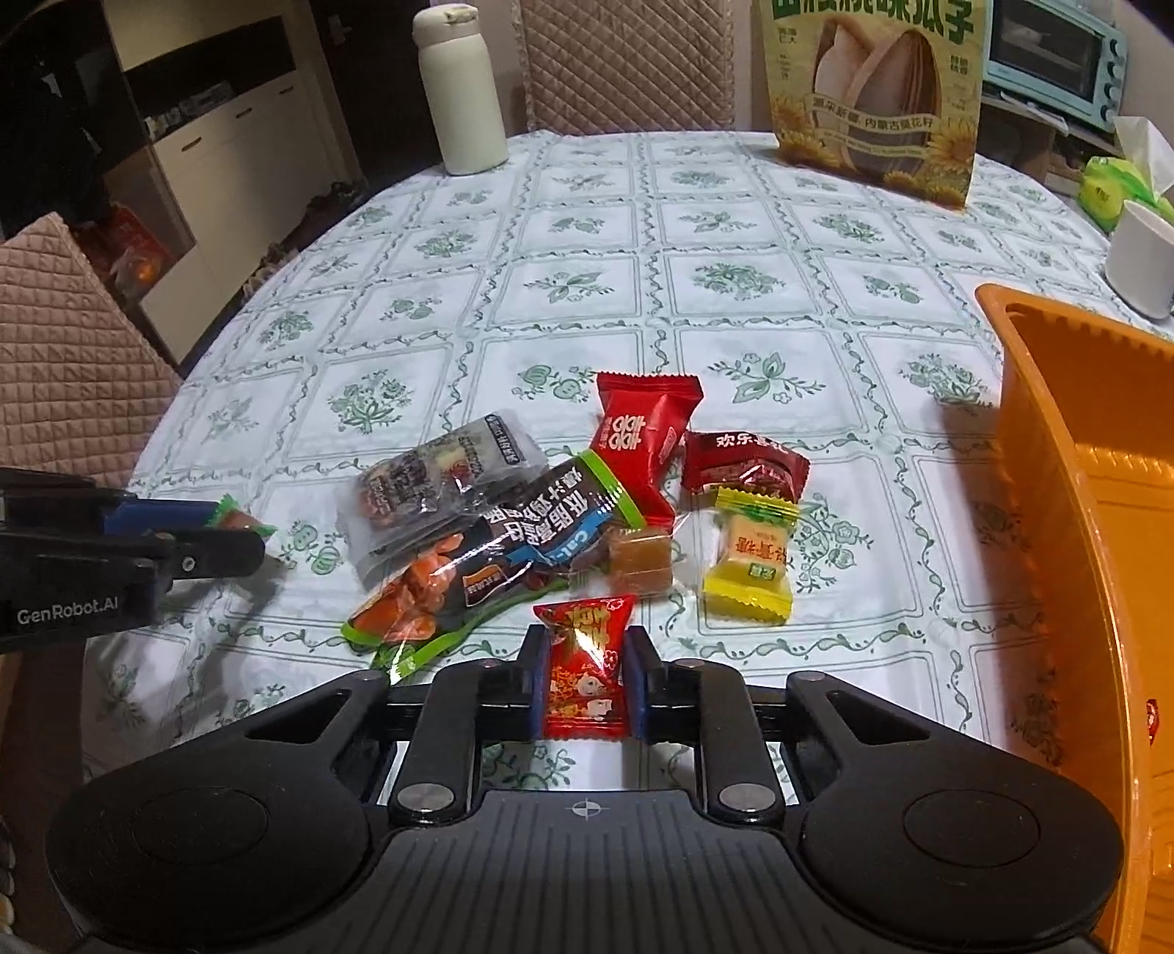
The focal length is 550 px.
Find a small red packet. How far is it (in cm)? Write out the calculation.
Position in the image: (585, 672)
Opposite edges: (584, 599), (584, 739)
Span in the image = 739 - 599 = 140 px
Actual span ~ 3.8 cm
Distance from the camera = focal length * actual span / span in the image = 550 * 3.8 / 140 = 14.9 cm
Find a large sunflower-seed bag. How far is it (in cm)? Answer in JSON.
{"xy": [872, 96], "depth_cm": 31.2}
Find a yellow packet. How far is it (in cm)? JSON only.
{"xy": [748, 565], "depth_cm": 17.7}
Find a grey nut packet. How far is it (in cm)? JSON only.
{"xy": [434, 487], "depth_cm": 20.2}
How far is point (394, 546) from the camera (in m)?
0.195
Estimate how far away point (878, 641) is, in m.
0.166
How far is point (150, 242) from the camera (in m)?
1.364
